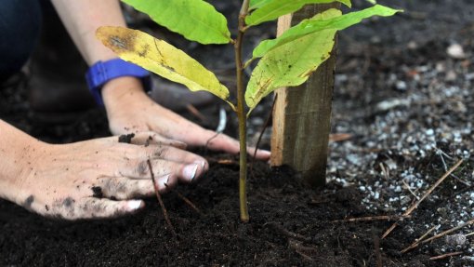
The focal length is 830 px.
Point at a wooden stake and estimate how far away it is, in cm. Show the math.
Location: (304, 113)
Edges: (302, 177), (309, 6)
Apparent size = sqrt((309 - 302)^2 + (177 - 6)^2) = 171 px
Actual size ≈ 15.7 cm
Distance = focal length * actual size / apparent size = 830 * 15.7 / 171 = 76.2 cm
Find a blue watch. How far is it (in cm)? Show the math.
Location: (113, 73)
Edges: (85, 79), (148, 72)
Apparent size = sqrt((148 - 85)^2 + (79 - 72)^2) = 63 px
Actual size ≈ 6.7 cm
Distance = focal length * actual size / apparent size = 830 * 6.7 / 63 = 88.3 cm
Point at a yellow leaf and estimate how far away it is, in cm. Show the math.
Location: (161, 60)
Edges: (98, 30), (233, 106)
Apparent size = sqrt((233 - 98)^2 + (106 - 30)^2) = 155 px
Actual size ≈ 12.1 cm
Distance = focal length * actual size / apparent size = 830 * 12.1 / 155 = 64.8 cm
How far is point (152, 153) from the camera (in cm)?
76.6
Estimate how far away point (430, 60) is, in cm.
117.6
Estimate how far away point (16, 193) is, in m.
0.755
